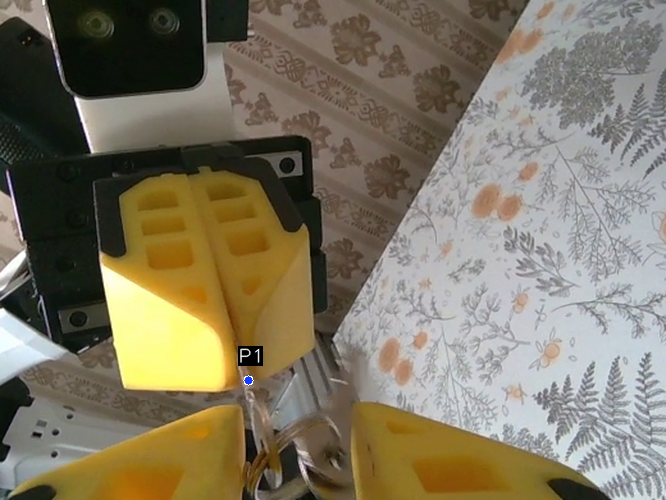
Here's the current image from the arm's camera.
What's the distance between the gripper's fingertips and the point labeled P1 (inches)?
0.5 in
